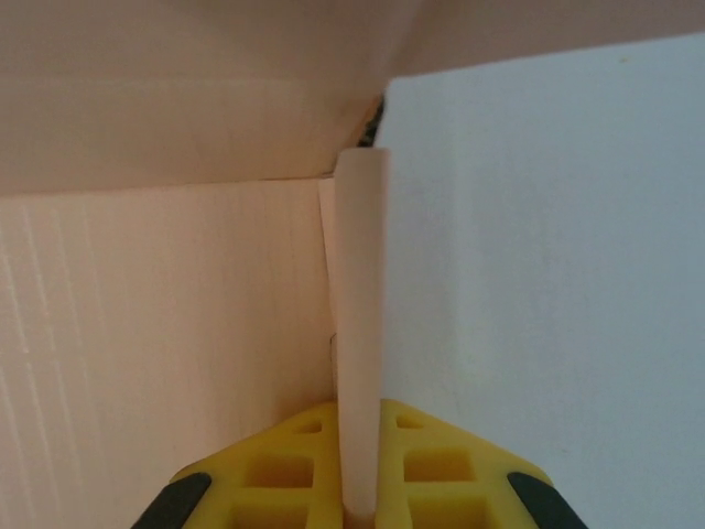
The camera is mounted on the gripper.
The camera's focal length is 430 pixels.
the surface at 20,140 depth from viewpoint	0.070 metres.
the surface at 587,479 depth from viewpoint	0.112 metres.
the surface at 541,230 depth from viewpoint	0.093 metres.
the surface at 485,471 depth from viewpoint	0.064 metres.
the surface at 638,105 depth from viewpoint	0.092 metres.
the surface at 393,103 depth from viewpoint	0.079 metres.
